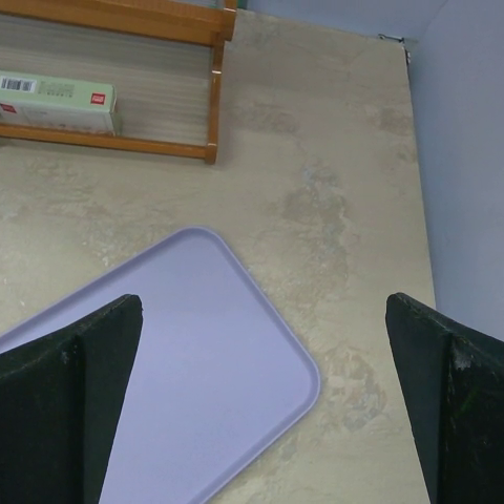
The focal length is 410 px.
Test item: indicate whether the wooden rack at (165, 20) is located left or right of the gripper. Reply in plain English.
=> Compared with the jaws, the wooden rack at (165, 20) is off to the left.
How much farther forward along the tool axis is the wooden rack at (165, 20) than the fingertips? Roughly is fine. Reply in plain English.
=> For the fingertips to be even with the wooden rack at (165, 20), the arm must advance 29 centimeters.
